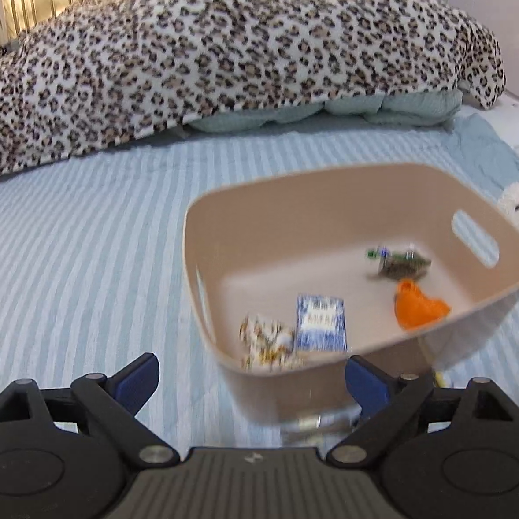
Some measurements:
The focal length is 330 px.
Prompt: Picture this frame reflected across its horizontal center line. On which side of the yellow-and-white packet at (266, 340), right or left, does the dark green packet at (398, 261) land?
A: left
B: right
Response: B: right

Prompt: If a strip of tape covers one side edge of the picture far enough to hide the dark green packet at (398, 261) but not the yellow-and-white packet at (266, 340), which edge is it on: left or right?
A: right
B: left
Response: A: right

